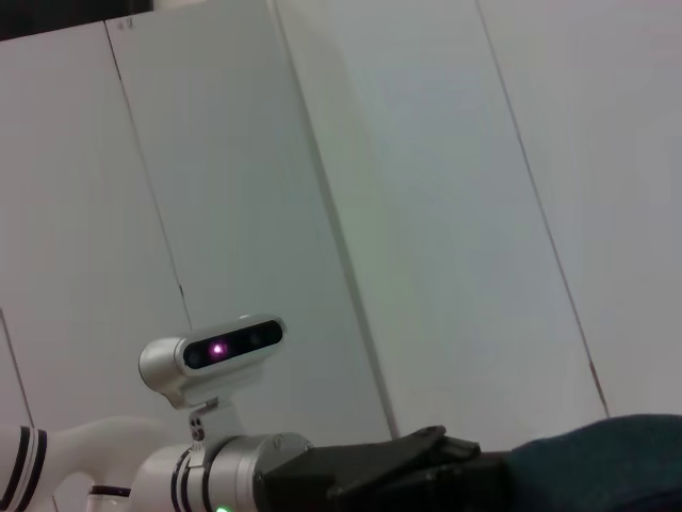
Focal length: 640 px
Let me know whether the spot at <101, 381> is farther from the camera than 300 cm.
no

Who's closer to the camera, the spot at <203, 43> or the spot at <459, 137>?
The spot at <459, 137> is nearer.

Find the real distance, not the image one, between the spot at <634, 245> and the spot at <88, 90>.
110.4 cm or so.

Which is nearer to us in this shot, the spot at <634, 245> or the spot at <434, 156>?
Looks like the spot at <634, 245>.

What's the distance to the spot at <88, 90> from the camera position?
The camera is 129.9 cm from the spot at <88, 90>.

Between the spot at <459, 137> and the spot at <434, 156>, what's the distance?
My estimate is 7.4 cm.

